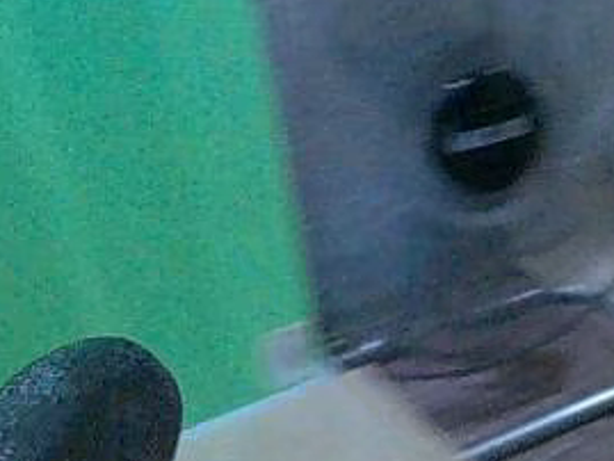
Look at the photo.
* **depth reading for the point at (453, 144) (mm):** 704
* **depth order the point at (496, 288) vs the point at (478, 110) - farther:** point at (496, 288)
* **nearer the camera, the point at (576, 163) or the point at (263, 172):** point at (263, 172)
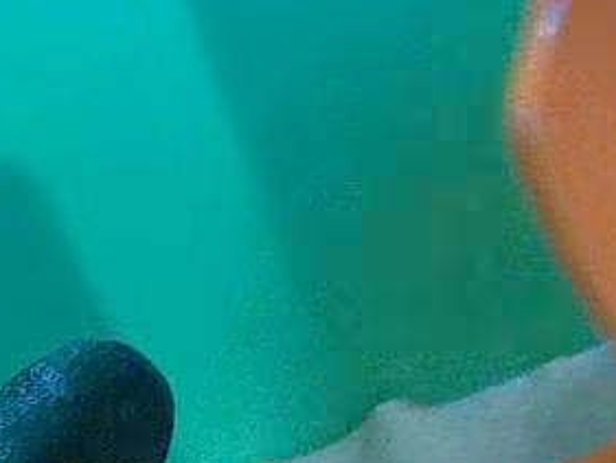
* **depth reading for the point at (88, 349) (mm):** 94
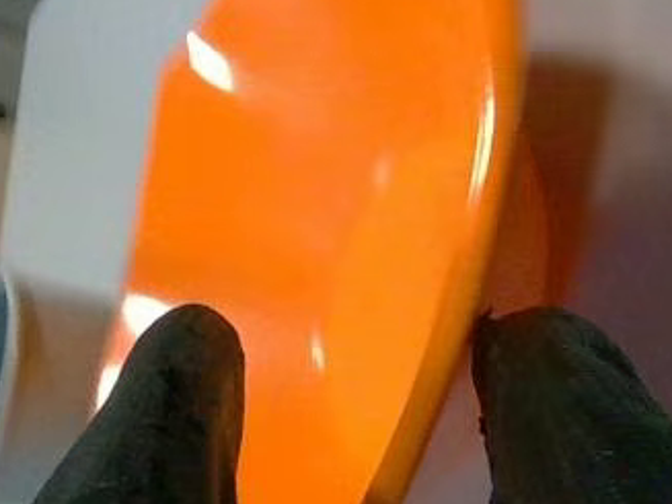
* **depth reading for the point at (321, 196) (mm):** 239
